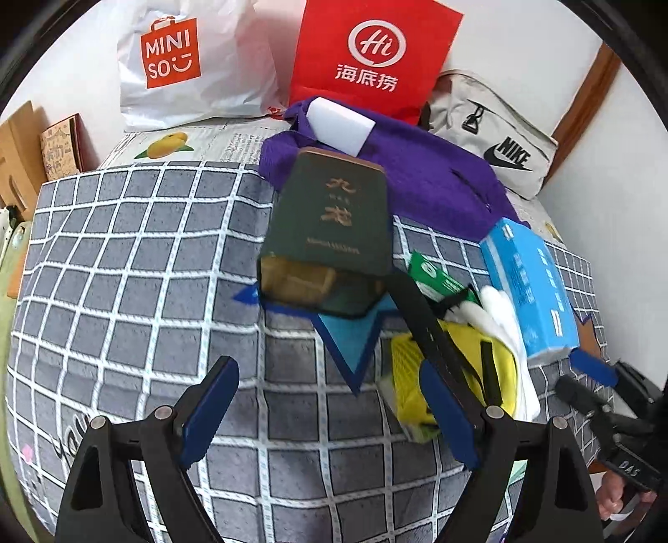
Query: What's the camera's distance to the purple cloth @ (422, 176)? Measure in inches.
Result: 13 in
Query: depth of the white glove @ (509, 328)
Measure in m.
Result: 0.16 m
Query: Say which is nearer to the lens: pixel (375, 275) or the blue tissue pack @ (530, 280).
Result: pixel (375, 275)
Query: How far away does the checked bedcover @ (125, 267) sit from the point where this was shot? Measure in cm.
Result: 17 cm
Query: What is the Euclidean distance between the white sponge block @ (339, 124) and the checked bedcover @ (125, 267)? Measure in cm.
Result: 28 cm
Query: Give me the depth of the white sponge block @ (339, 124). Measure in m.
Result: 0.27 m
